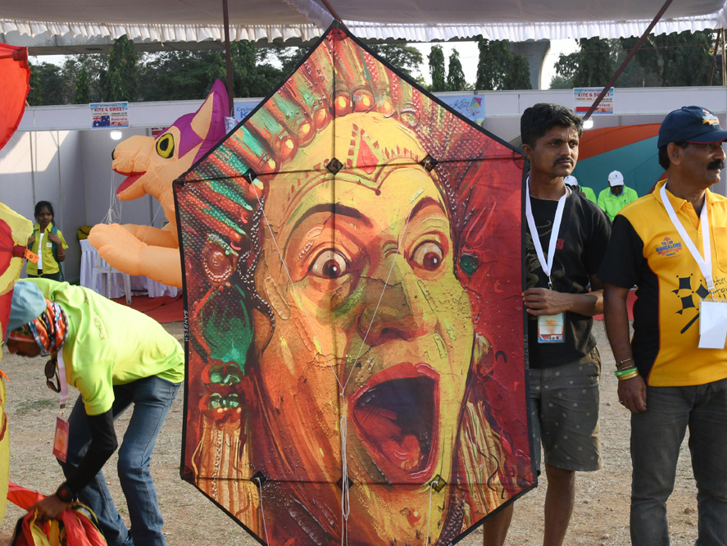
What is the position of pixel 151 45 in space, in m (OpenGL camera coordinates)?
(-3.94, 4.22, -16.01)

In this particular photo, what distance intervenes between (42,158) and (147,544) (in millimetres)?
9113

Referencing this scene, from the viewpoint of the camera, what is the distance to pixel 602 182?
36.6 ft

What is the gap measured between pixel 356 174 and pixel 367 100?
212 millimetres

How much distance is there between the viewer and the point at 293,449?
101 inches

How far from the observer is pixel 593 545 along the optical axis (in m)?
3.39

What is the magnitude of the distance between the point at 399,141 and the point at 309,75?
32cm

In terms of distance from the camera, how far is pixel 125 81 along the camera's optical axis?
81.5 ft

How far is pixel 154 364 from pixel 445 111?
136cm

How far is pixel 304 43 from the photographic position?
10673mm

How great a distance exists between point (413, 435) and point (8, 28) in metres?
8.13

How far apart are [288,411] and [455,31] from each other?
7.53 meters

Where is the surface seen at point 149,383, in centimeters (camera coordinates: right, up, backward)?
(-76, -39, -305)

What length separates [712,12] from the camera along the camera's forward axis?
8.78 metres

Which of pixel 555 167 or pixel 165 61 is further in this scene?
pixel 165 61

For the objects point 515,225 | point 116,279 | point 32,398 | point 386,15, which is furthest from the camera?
point 116,279

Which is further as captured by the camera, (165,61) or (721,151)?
(165,61)

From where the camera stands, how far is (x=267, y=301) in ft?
8.41

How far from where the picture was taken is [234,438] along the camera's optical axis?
8.37 feet

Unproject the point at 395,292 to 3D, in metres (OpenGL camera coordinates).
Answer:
(0.09, -0.06, -2.55)

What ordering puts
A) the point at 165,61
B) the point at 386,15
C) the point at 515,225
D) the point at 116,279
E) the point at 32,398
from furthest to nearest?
the point at 165,61
the point at 116,279
the point at 386,15
the point at 32,398
the point at 515,225

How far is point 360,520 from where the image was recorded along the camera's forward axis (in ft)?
8.27

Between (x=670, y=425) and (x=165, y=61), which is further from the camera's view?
(x=165, y=61)
